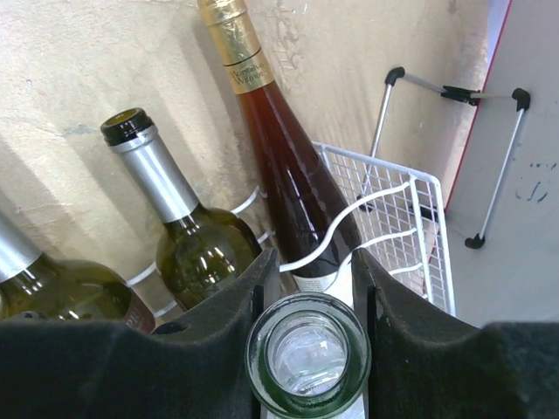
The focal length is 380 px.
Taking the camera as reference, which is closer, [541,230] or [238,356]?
[238,356]

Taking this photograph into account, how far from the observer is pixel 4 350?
0.035m

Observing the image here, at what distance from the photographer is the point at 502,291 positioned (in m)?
0.296

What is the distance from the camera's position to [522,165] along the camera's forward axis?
0.309 metres

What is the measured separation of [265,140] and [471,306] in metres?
0.249

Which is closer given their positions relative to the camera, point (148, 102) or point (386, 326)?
point (386, 326)

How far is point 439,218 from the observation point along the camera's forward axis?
257mm

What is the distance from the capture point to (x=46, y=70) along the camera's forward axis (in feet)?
0.787

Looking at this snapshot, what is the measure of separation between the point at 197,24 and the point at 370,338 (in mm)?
253

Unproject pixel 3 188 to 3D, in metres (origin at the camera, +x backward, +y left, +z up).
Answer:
(-0.248, 0.167, 0.013)

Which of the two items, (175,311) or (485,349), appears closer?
(485,349)

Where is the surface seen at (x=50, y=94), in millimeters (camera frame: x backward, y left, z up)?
(-245, 138, 69)

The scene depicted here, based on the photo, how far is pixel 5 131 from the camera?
0.786 ft

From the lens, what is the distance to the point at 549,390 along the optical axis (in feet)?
0.095

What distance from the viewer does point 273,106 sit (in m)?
0.269

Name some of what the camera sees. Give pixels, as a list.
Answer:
- uncapped green glass wine bottle [308, 358]

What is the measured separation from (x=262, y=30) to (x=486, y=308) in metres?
0.299

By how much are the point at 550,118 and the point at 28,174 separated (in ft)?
1.233
